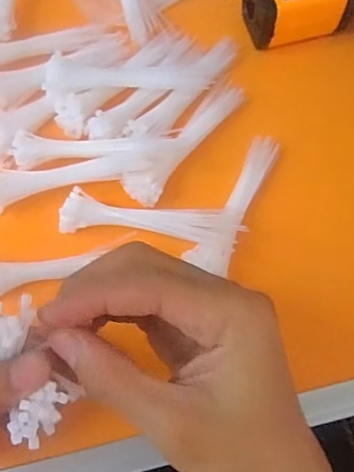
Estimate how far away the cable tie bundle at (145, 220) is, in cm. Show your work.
Edges: (59, 212), (242, 226)
Physical size ≈ 10.8 cm
Apparent size = √((242 - 59)² + (226 - 212)²) = 184 px
Focal length ≈ 520 px
Distance = focal length × physical size / apparent size = 520 × 10.8 / 184 = 30.5 cm
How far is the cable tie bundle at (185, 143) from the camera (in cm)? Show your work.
Edges: (130, 198), (241, 91)
Physical size ≈ 9.5 cm
Apparent size = √((241 - 130)² + (198 - 91)²) = 154 px
Distance = focal length × physical size / apparent size = 520 × 9.5 / 154 = 32.1 cm
